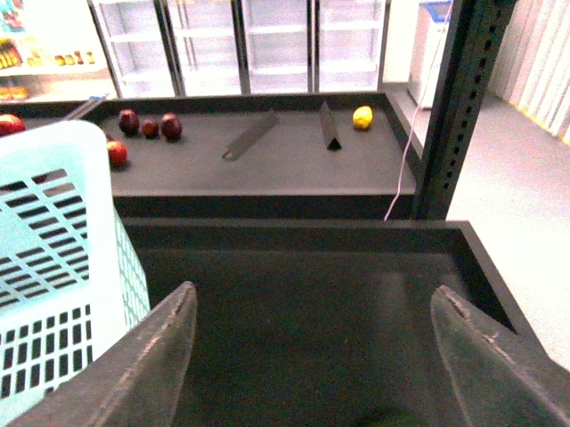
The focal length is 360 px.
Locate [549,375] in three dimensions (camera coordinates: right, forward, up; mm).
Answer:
(49, 66, -30)

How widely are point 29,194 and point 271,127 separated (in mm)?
1049

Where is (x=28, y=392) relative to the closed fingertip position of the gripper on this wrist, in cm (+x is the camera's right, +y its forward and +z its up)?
(-25.1, 23.3, -14.4)

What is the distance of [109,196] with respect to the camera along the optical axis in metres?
0.24

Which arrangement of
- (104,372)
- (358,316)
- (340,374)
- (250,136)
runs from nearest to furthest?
(104,372)
(340,374)
(358,316)
(250,136)

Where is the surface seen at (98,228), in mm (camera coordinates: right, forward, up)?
(-117, 221, -7)

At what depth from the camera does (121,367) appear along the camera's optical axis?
0.217ft

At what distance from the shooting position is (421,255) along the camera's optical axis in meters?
0.74

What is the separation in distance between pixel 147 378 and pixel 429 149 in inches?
27.52

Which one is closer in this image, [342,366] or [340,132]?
[342,366]

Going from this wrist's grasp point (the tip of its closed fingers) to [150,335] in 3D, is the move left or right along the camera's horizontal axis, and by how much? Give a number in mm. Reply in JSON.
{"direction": "left", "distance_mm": 36}

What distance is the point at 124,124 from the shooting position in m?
1.29

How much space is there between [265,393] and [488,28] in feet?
2.06

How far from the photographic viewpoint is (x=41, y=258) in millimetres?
355

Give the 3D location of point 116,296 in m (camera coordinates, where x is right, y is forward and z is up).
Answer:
(-0.094, 0.196, -0.044)

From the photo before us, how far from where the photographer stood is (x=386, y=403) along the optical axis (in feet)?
1.63

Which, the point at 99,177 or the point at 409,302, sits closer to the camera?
the point at 99,177

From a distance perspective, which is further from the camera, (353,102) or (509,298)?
(353,102)

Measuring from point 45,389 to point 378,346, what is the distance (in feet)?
1.48

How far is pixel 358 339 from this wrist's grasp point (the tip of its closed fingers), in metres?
0.53

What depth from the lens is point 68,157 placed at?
285 mm

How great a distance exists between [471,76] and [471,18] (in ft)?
0.28

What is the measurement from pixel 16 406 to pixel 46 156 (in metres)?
0.24

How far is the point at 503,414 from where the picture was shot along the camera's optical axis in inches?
2.85

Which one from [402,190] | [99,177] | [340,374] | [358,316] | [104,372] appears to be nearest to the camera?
[104,372]

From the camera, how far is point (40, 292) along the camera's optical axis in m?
0.39

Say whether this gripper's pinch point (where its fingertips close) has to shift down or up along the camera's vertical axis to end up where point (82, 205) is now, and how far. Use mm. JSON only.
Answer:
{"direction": "up", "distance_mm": 33}
